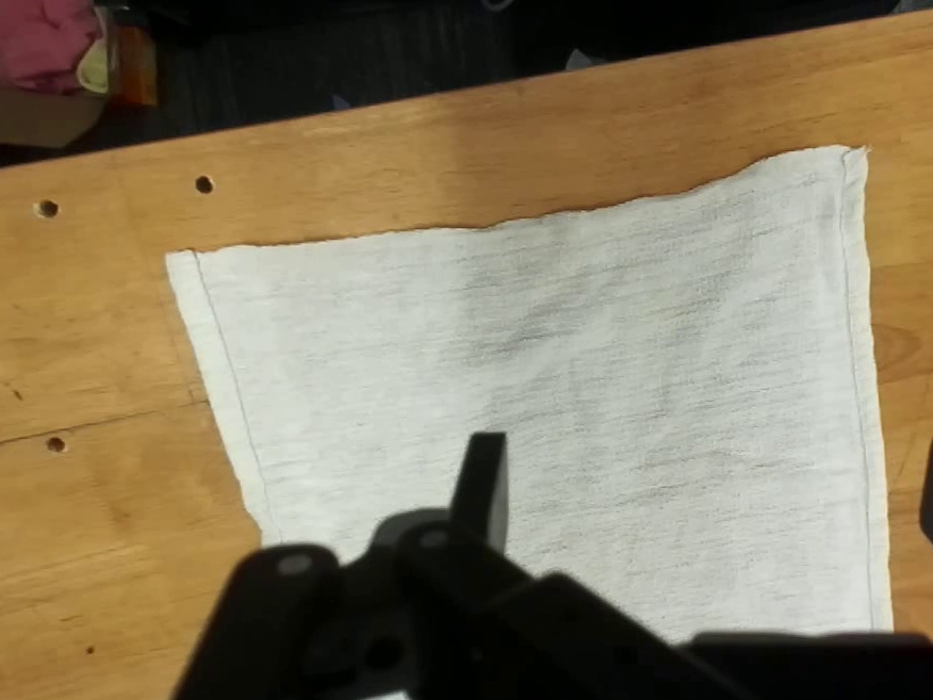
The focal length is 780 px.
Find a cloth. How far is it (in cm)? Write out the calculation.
Pixel: (637, 331)
Endpoints: (219, 426), (876, 386)
Apparent span = sqrt((876 - 219)**2 + (426 - 386)**2) = 658 px
Actual span ~ 40.2 cm
Depth = focal length * actual span / apparent span = 780 * 40.2 / 658 = 47.7 cm
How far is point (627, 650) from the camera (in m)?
0.09
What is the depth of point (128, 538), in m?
0.46
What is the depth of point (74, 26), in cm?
109.4
